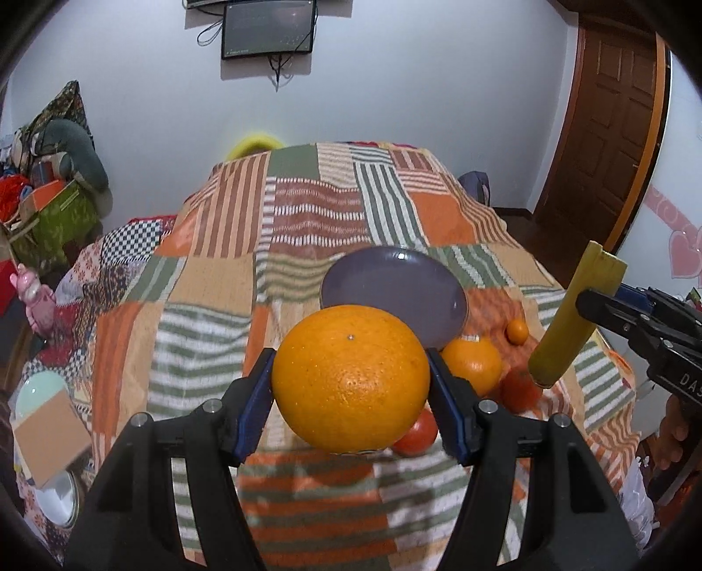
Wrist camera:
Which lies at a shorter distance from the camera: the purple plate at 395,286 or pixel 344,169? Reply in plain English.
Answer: The purple plate at 395,286 is in front.
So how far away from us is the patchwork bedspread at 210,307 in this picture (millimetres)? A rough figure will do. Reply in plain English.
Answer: 308mm or so.
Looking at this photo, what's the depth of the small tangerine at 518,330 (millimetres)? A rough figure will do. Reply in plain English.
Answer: It's 294mm away.
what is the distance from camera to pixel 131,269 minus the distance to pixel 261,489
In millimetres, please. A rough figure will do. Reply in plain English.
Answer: Something like 397mm.
